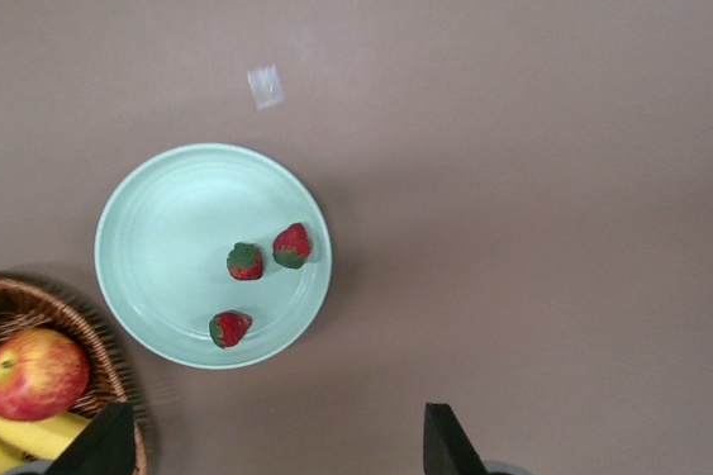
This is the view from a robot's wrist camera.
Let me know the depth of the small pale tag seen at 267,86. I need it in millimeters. 409 millimeters
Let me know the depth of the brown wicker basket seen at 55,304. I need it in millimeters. 406 millimeters
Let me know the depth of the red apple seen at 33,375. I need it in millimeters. 378 millimeters
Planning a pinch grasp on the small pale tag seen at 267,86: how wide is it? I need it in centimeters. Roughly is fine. 3 centimeters
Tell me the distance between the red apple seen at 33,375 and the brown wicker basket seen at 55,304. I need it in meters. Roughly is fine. 0.06 meters
